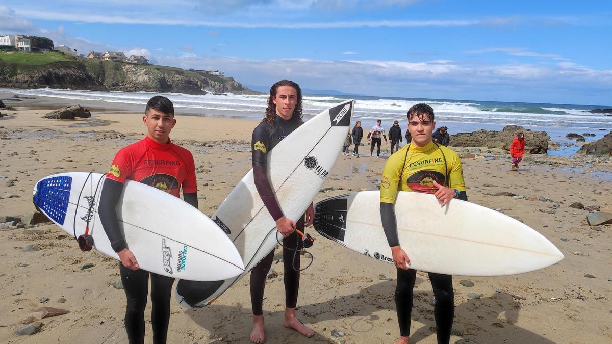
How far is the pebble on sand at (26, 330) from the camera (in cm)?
277.9
